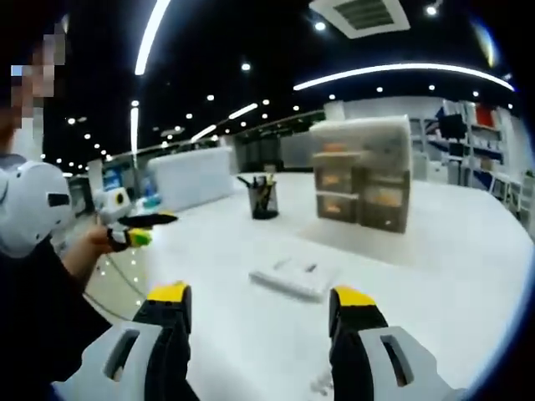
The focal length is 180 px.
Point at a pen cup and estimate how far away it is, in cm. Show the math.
Pixel: (262, 196)
Edge pixels: (250, 202), (276, 200)
Size in pixels = √((276 − 250)² + (202 − 200)²) = 26 px
True size ≈ 7.3 cm
Distance = focal length × true size / size in pixels = 180 × 7.3 / 26 = 50.5 cm
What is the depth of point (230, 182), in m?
0.874
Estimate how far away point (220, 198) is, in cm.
85.5
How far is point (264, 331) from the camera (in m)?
0.159
